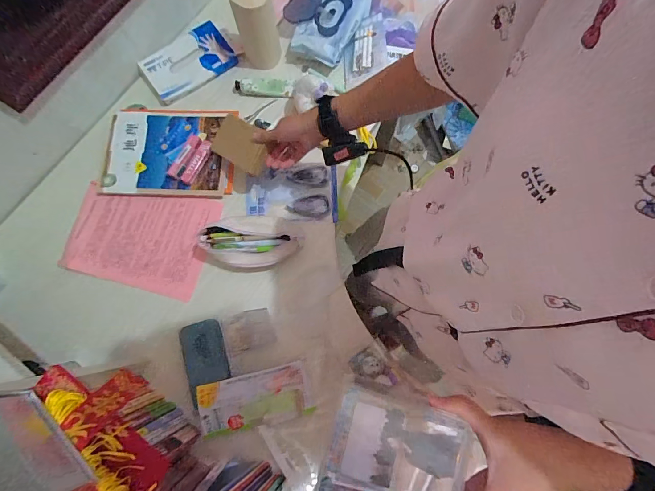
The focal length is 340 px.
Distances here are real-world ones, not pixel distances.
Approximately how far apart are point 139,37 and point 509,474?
2.994ft

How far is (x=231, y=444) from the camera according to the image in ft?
1.921

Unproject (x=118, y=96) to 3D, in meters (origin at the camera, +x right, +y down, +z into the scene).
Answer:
(-0.442, -0.315, 0.724)

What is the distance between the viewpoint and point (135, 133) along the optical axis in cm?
71.8

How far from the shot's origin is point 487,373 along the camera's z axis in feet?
1.025

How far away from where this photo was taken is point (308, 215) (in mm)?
697

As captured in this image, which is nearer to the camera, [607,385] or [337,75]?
[607,385]

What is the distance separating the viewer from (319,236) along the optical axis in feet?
2.254

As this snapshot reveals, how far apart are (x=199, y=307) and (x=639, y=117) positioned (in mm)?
665

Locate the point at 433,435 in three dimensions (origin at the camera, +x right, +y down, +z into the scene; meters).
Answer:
(0.083, 0.148, 0.267)

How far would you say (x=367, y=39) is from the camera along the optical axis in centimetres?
75.2

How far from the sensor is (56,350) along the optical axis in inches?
25.09

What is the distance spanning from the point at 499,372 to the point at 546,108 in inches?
8.57

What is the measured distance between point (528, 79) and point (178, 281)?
65.1 cm

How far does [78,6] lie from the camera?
59.0 cm

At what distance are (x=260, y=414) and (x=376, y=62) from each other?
73.5 cm

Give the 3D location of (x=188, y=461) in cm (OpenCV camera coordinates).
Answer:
(-22.4, 34.8, 55.0)

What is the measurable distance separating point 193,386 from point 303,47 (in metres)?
0.700

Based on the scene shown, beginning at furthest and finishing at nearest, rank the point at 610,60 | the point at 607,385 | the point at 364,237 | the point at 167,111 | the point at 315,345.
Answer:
the point at 364,237 > the point at 167,111 > the point at 315,345 > the point at 607,385 > the point at 610,60

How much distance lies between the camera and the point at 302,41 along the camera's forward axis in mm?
726

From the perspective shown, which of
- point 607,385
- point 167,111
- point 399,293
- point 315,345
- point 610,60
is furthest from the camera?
point 167,111

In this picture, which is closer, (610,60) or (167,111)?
(610,60)

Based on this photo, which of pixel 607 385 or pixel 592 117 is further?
pixel 607 385
